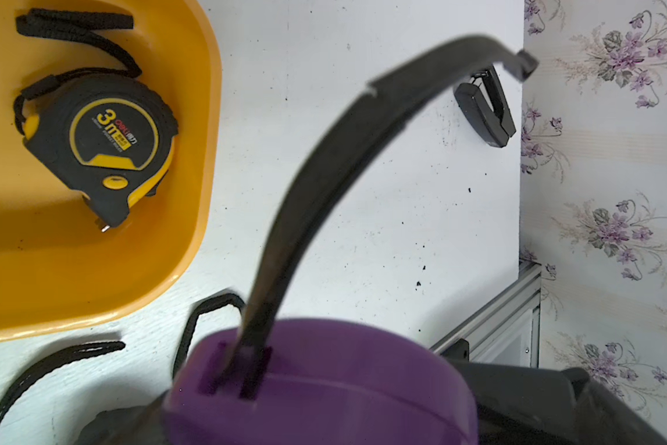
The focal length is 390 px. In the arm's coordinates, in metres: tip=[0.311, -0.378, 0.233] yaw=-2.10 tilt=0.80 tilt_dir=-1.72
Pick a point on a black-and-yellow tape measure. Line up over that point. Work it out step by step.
Black-and-yellow tape measure: pixel (101, 141)
Where the gripper would land: (172, 235)
Error right in the picture ≈ -0.024 m
Error up in the picture ≈ 0.049 m
Picture right, in the arm's axes = (cos(yaw), sin(yaw)) = (cos(-2.10), sin(-2.10)) = (-0.505, -0.863)
Picture up, in the arm's axes = (-sin(yaw), cos(yaw)) = (0.863, -0.505)
Move = error right * picture right + error up * picture up = -0.024 * (-0.505, -0.863) + 0.049 * (0.863, -0.505) = (0.054, -0.004) m
Target = tip + move = (0.311, -0.378) + (0.054, -0.004) = (0.365, -0.382) m
Length of the move = sqrt(0.054^2 + (-0.004)^2) = 0.054 m
Lined up before moving (within 0.02 m)? 0.054 >= 0.02, so no
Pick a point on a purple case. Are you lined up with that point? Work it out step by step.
Purple case: pixel (330, 418)
Where the gripper would land: (172, 235)
Error right in the picture ≈ -0.019 m, ignoring height (the point only appears right of the landing spot because of the viewpoint)
Error up in the picture ≈ 0.009 m, ignoring height (the point only appears below the landing spot because of the viewpoint)
Picture right, in the arm's axes = (cos(yaw), sin(yaw)) = (cos(-2.10), sin(-2.10)) = (-0.505, -0.863)
Picture up, in the arm's axes = (-sin(yaw), cos(yaw)) = (0.863, -0.505)
Move = error right * picture right + error up * picture up = -0.019 * (-0.505, -0.863) + 0.009 * (0.863, -0.505) = (0.017, 0.012) m
Target = tip + move = (0.311, -0.378) + (0.017, 0.012) = (0.328, -0.366) m
Length of the move = sqrt(0.017^2 + 0.012^2) = 0.021 m
Lined up (within 0.02 m)? 0.021 >= 0.02, so no
